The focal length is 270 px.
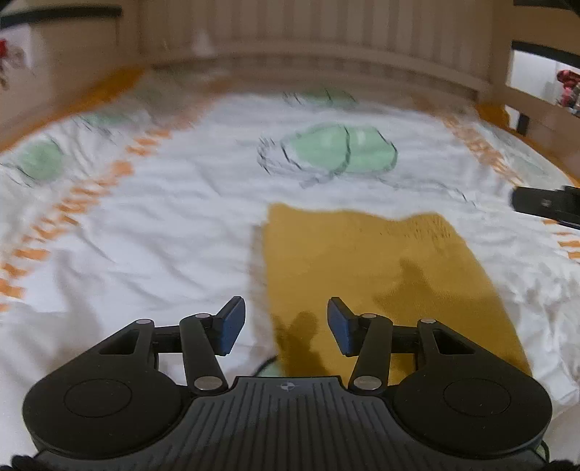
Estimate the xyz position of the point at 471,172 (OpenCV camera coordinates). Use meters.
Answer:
(0.366, -0.139, 0.431)

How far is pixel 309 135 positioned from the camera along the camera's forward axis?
0.51m

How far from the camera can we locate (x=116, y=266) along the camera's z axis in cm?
21.8

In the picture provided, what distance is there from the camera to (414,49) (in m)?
0.89

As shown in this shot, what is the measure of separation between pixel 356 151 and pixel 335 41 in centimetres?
84.4

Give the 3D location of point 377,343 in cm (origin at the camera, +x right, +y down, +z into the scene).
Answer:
(3.0, 3.4, 8.1)

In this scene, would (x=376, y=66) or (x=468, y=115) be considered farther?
(x=376, y=66)

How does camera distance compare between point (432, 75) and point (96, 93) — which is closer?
point (96, 93)

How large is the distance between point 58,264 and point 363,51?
4.095 feet

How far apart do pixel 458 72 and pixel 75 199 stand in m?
1.48

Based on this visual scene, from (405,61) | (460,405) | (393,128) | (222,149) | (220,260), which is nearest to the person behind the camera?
(460,405)

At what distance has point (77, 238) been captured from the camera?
245 millimetres

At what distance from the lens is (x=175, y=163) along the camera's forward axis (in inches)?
15.50

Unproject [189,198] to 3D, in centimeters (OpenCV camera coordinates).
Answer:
(-12.1, -5.4, 31.6)

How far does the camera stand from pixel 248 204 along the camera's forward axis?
0.31 m

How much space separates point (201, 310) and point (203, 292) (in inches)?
0.71

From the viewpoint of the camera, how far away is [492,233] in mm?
273

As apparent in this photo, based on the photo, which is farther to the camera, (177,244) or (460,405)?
(177,244)

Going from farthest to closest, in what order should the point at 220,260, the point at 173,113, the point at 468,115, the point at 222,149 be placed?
1. the point at 468,115
2. the point at 173,113
3. the point at 222,149
4. the point at 220,260

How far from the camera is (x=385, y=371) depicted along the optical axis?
0.07m

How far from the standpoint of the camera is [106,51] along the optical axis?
2.391 ft

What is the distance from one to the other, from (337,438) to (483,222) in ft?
1.20

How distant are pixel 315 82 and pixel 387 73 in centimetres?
36.0
